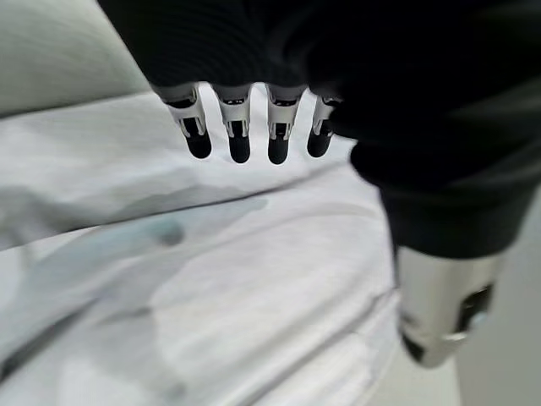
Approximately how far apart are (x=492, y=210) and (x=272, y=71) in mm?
65

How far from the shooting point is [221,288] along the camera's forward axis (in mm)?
195

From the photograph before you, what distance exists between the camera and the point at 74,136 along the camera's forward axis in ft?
0.559

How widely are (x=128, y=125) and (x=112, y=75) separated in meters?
0.038

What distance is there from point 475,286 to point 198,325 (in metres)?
0.171

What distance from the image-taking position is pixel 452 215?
0.209 ft

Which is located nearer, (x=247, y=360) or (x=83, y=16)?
(x=83, y=16)

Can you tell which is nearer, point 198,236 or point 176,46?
point 176,46

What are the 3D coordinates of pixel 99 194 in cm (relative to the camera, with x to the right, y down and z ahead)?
(-11.2, -1.5, 16.9)

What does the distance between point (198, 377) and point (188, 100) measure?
0.613 feet

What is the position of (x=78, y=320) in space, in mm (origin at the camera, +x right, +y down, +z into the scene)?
(-121, 63, 162)

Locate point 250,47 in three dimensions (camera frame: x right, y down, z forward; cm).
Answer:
(-0.6, -4.2, 6.5)

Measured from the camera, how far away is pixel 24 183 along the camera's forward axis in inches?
6.30

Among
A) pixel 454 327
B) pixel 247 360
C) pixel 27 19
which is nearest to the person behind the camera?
pixel 454 327

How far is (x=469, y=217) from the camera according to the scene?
0.205ft

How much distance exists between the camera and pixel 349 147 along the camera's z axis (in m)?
0.229

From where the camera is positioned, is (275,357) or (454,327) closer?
(454,327)

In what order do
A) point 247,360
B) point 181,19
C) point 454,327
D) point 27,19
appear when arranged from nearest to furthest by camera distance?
1. point 181,19
2. point 454,327
3. point 27,19
4. point 247,360

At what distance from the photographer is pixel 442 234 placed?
0.068 m

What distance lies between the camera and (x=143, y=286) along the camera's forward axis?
17.4 cm

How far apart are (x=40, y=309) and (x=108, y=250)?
0.048m

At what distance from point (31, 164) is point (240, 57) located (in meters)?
0.169

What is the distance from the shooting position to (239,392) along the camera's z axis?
21.1 centimetres
